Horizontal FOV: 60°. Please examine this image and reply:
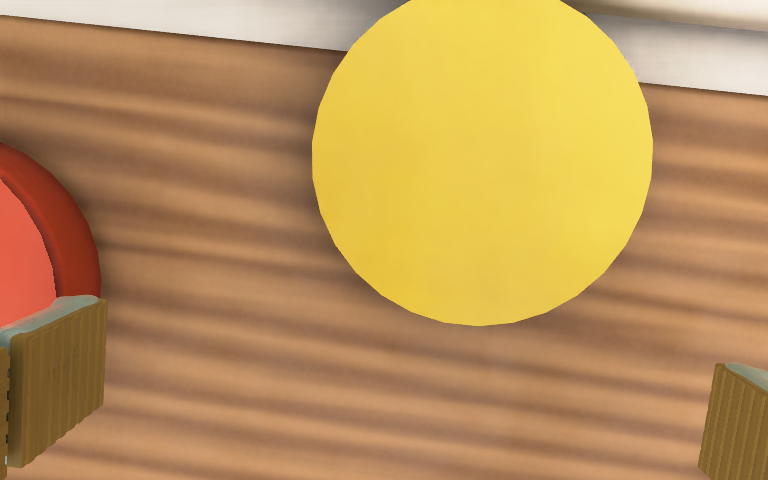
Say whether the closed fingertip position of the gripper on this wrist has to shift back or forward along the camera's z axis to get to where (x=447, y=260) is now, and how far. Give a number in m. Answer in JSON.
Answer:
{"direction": "forward", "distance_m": 0.024}

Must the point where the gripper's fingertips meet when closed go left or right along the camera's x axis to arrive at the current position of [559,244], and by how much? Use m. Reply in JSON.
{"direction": "right", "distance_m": 0.051}

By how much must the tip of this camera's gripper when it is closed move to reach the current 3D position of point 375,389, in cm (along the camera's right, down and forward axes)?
(-1.0, 1.7, 6.6)

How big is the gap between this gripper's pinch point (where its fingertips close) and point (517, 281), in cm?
5.3

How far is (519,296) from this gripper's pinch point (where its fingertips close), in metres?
0.052

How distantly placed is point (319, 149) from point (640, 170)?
10.4 centimetres

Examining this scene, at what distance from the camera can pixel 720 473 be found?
0.183m

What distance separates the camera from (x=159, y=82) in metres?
0.247

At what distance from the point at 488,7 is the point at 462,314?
0.099 metres

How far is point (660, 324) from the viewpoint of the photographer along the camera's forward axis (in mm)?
255

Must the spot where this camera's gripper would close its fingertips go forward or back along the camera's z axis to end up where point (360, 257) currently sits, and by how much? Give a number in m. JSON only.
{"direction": "forward", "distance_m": 0.024}

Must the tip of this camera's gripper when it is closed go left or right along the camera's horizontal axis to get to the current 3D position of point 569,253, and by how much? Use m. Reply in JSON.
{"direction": "right", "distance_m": 0.055}

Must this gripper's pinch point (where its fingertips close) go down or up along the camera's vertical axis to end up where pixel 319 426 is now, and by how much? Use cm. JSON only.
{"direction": "down", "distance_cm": 3.2}

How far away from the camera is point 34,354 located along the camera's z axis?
0.155 metres

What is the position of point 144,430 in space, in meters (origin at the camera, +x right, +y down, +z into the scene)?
(-0.096, 0.076, 0.266)

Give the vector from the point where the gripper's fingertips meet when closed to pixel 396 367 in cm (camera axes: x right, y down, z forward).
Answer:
(-0.1, 0.8, 6.4)

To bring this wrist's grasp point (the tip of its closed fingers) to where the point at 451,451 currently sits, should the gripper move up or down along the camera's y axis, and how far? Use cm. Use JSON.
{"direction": "down", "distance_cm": 4.2}

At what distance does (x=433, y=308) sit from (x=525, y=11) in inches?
3.91

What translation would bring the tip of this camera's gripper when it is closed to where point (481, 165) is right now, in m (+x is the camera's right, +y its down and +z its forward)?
(0.025, -0.066, 0.019)

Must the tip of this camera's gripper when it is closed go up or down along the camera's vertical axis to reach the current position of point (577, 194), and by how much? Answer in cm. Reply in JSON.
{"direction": "up", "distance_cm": 5.7}
